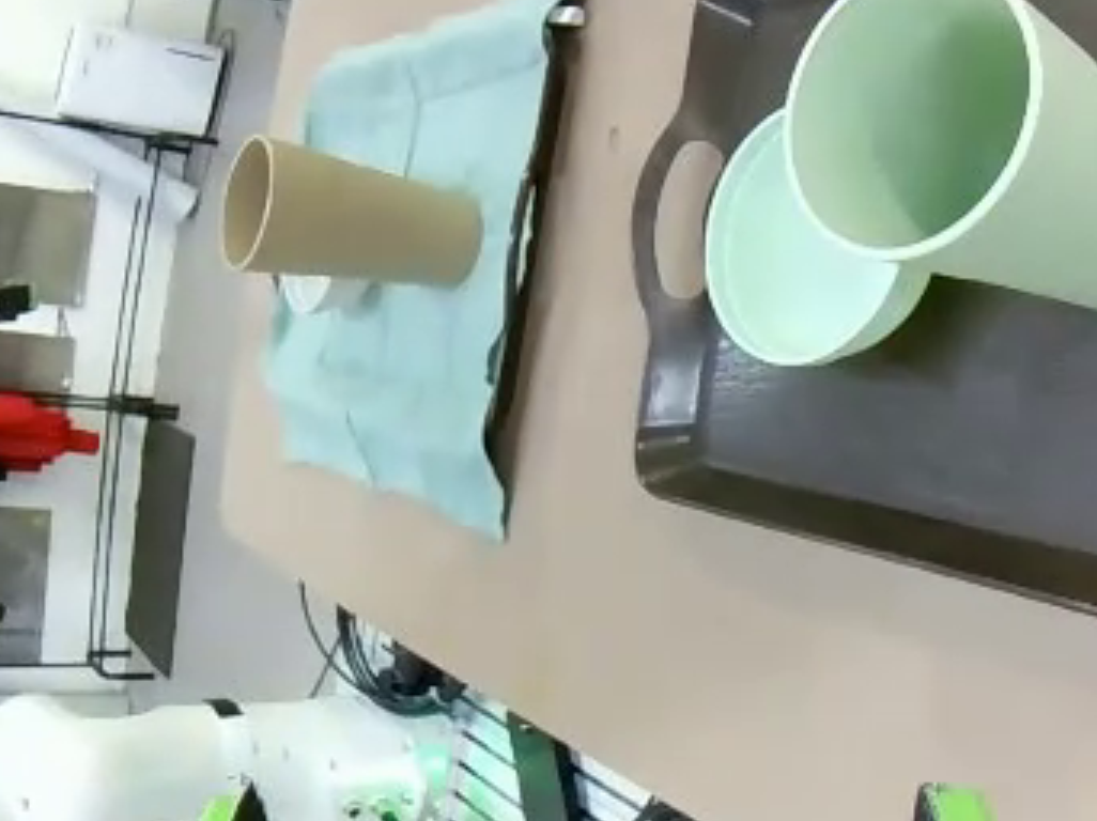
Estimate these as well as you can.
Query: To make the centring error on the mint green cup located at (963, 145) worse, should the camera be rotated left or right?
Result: left
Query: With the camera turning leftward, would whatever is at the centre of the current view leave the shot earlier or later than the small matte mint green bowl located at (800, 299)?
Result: later
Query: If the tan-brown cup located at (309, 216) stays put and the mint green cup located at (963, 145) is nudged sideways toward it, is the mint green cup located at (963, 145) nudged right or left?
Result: left
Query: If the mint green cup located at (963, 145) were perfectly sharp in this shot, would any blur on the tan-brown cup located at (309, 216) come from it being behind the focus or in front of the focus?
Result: behind the focus
